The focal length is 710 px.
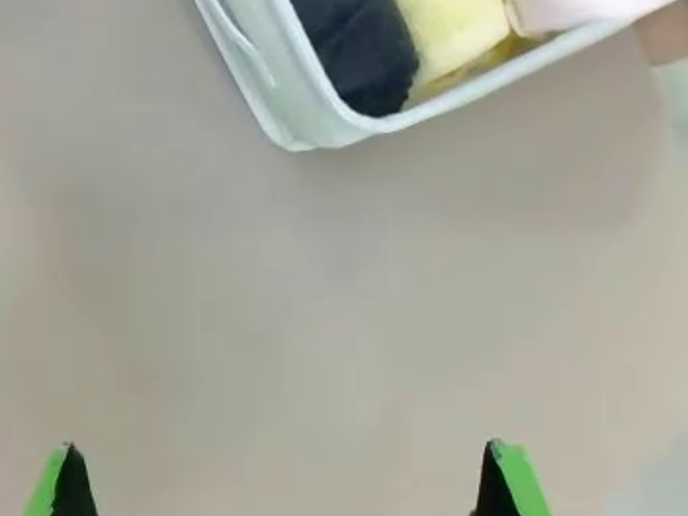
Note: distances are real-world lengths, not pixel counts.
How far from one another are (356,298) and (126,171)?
0.555 feet

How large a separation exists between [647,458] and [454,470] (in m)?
0.201

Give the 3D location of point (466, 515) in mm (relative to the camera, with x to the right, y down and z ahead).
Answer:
(95, 196, 515)

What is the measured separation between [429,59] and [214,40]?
13.3cm

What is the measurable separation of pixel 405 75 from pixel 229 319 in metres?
0.185

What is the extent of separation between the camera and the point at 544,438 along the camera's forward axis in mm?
530

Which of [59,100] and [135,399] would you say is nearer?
[59,100]

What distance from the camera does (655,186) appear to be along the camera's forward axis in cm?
54.2

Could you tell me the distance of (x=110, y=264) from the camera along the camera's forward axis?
414 mm

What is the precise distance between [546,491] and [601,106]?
306 millimetres

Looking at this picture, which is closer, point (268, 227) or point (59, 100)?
point (59, 100)

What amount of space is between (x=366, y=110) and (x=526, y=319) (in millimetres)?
223

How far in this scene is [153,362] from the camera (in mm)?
428

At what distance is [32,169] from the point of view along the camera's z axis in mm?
393

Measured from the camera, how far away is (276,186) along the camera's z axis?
44.1 centimetres

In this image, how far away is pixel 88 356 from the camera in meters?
0.415

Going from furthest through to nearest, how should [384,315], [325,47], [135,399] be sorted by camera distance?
[384,315]
[135,399]
[325,47]

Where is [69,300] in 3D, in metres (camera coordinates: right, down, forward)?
(-0.166, 0.026, 0.408)

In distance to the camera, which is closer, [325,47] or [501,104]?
[325,47]

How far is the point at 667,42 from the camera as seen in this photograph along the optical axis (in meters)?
0.582

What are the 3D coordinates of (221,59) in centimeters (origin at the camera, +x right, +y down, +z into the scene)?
(-7.4, -12.3, 42.2)

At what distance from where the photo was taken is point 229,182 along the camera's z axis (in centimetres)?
43.2

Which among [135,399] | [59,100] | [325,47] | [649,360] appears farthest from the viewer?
[649,360]
